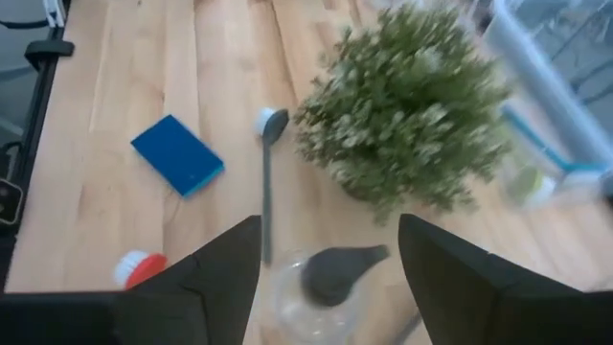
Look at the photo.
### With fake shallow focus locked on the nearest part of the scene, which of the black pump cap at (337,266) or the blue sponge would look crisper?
the black pump cap

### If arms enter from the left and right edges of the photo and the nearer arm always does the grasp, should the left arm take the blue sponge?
yes

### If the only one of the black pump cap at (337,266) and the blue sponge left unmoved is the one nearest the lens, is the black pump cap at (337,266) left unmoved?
yes

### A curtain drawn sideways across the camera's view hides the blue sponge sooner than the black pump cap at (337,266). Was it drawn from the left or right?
left

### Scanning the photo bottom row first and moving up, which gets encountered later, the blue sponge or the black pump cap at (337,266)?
the blue sponge

